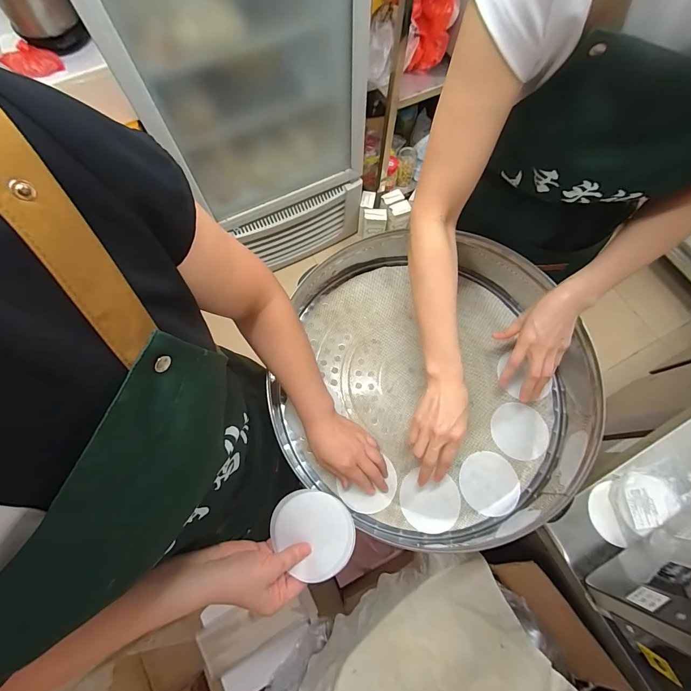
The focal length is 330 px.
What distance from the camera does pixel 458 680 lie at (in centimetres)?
62.0

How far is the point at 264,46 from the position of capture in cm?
101.6

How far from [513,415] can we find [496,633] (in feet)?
1.416

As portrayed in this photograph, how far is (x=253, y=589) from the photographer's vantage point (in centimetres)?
35.4

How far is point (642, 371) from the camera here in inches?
56.41

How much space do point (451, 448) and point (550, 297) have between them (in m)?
0.261

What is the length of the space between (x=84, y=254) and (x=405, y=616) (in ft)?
2.743

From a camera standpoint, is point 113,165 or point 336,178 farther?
point 336,178

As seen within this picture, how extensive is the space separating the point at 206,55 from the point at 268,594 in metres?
1.221

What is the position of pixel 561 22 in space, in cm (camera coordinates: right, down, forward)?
(17.6, -26.3, 27.3)

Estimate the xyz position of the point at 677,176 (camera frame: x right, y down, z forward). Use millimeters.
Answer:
(384, -195, 387)

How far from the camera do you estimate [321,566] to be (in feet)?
1.277

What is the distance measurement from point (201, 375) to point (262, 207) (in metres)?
1.209

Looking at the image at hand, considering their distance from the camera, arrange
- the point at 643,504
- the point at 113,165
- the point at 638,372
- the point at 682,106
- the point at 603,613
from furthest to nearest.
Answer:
the point at 638,372 → the point at 643,504 → the point at 603,613 → the point at 682,106 → the point at 113,165

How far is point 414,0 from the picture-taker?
1064 mm

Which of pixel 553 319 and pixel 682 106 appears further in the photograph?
pixel 553 319

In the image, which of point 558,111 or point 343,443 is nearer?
point 558,111

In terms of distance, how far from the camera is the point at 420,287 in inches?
18.50

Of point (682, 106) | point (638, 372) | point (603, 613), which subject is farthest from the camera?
point (638, 372)

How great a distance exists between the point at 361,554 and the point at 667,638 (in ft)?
2.543

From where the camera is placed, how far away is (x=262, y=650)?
0.918 metres

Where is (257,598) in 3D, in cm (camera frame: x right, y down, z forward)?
(-9.4, 27.1, 35.8)

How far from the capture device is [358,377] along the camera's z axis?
2.002ft
